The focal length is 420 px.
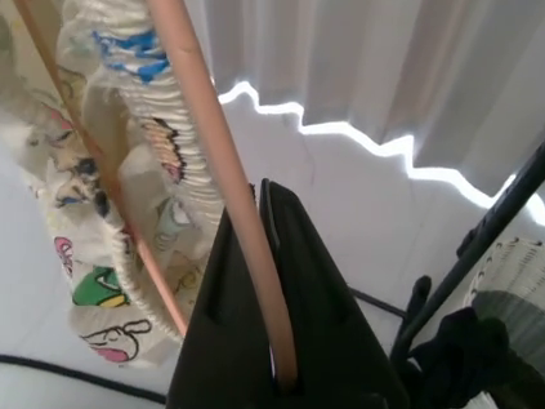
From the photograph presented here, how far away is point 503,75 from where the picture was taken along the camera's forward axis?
0.863m

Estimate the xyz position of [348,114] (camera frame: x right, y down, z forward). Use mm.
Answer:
(193, -234, 1104)

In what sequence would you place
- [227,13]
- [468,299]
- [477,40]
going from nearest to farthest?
[468,299], [477,40], [227,13]

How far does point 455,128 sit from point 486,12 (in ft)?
0.867

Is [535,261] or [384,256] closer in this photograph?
[535,261]

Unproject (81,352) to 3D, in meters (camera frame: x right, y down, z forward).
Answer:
(-0.499, 0.389, 1.034)

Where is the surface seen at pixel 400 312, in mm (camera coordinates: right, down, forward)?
(339, 291, 1159)

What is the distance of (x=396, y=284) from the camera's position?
3.960ft

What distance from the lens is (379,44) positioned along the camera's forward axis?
36.67 inches

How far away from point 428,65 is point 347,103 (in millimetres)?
215

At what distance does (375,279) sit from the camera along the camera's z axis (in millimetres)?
1212

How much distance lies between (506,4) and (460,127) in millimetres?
275

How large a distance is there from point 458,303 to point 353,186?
56.6 centimetres

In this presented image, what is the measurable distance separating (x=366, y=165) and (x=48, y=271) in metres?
1.011

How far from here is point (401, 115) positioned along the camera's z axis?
1050 mm

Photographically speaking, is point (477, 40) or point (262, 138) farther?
point (262, 138)

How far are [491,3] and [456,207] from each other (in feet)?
1.873

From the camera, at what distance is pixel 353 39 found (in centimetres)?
95.0

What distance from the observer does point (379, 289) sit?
119.8 centimetres

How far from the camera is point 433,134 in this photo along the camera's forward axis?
1.029 m

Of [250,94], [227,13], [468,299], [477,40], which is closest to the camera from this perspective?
[468,299]

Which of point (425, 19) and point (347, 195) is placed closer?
point (425, 19)

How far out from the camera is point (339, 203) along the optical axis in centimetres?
134.0
